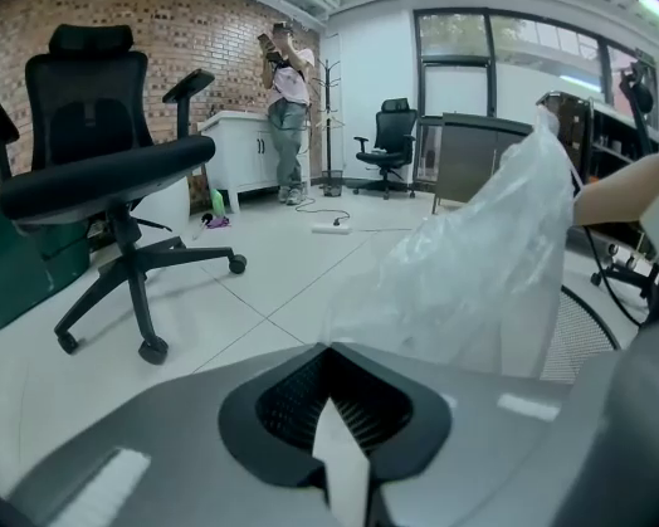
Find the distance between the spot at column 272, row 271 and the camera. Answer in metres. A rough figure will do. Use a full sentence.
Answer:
The spot at column 272, row 271 is at a depth of 0.68m.
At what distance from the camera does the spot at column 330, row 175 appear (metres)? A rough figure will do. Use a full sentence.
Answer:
From the viewpoint of this photo, the spot at column 330, row 175 is 2.02m away.
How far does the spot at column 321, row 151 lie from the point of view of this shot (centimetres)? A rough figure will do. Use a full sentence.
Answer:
In this image, the depth of the spot at column 321, row 151 is roughly 255cm.
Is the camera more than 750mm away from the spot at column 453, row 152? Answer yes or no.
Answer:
yes
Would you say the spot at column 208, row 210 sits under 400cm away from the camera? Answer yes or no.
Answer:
yes
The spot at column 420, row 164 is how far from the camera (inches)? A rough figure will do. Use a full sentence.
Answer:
The camera is separated from the spot at column 420, row 164 by 91in.
